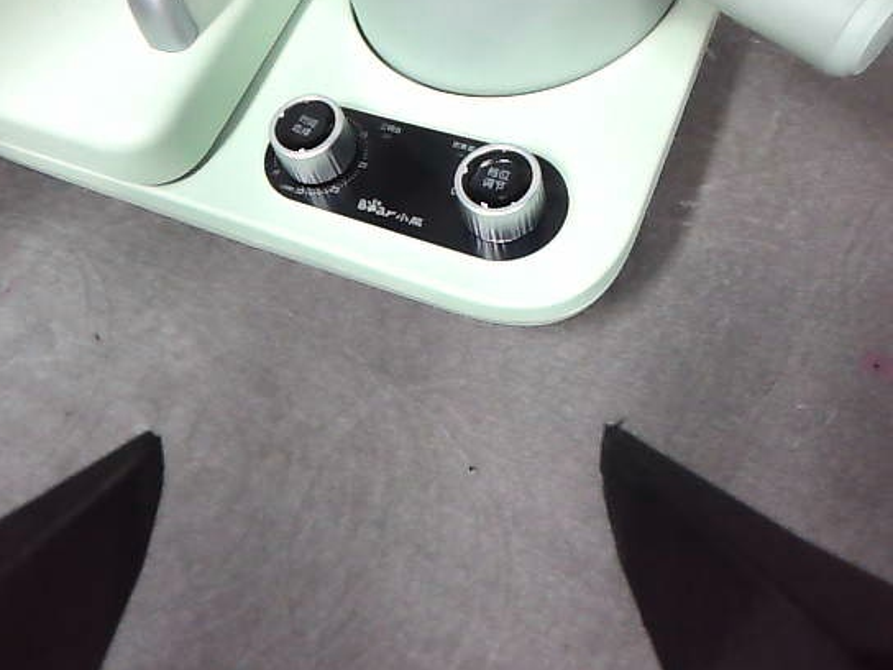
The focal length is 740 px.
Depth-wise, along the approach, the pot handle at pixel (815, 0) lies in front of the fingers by 15 centimeters.
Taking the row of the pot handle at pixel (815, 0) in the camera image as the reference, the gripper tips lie below it.
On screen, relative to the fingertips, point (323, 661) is lower.
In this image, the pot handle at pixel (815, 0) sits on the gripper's right.
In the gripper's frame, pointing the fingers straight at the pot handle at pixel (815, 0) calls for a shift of 14 centimeters to the right and 7 centimeters up.
